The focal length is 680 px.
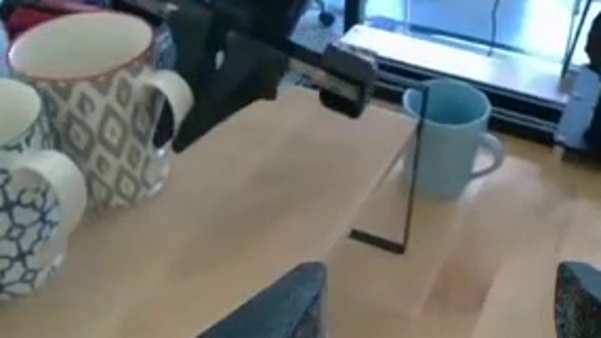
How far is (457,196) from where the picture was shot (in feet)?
2.319

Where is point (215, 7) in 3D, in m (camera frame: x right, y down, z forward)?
(-0.051, -0.099, 0.424)

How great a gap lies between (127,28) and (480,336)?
369 mm

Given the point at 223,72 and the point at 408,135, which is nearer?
the point at 223,72

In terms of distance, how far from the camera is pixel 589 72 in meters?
0.867

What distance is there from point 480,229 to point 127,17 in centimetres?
39.9

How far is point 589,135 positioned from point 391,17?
92.27 inches

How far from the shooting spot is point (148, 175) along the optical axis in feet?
1.530

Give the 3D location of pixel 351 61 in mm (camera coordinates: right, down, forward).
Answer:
(32, -66, 416)

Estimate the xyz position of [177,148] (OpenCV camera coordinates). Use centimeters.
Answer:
(-7.3, -1.3, 42.5)

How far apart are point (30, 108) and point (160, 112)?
7.6 cm

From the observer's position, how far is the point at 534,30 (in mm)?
2993

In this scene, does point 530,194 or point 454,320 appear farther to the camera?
point 530,194

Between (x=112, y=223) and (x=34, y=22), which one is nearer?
(x=112, y=223)

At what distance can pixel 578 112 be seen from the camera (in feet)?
2.633

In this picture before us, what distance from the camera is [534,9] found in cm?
316.2

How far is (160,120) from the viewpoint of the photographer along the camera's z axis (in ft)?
1.387

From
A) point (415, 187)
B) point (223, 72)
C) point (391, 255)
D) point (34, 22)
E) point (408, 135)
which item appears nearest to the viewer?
point (223, 72)

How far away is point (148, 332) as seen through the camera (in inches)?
15.24

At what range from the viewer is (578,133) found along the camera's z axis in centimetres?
77.0

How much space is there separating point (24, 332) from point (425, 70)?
2.129 ft

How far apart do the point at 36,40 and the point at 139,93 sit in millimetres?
73

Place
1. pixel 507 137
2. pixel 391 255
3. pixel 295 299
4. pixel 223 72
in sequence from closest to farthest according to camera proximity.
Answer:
pixel 295 299 → pixel 223 72 → pixel 391 255 → pixel 507 137
